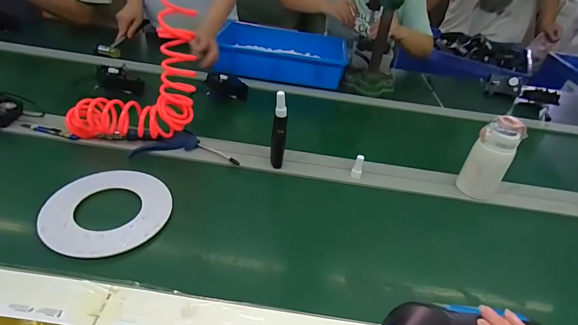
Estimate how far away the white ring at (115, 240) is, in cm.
57.8
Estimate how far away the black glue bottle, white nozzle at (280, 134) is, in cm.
69.0
